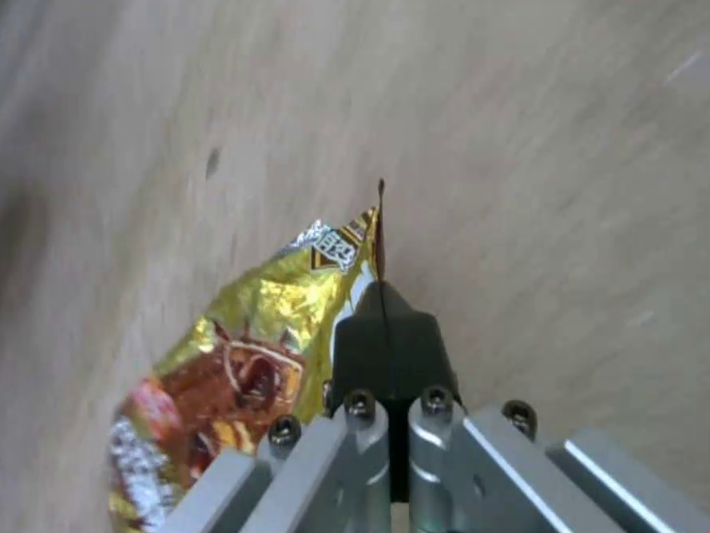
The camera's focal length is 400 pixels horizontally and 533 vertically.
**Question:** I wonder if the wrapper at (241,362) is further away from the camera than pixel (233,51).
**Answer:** Nope.

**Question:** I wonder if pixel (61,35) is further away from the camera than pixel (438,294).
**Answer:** Yep.

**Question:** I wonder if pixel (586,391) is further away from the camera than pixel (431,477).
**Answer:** Yep.

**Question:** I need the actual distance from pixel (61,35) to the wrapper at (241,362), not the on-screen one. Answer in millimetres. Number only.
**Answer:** 452

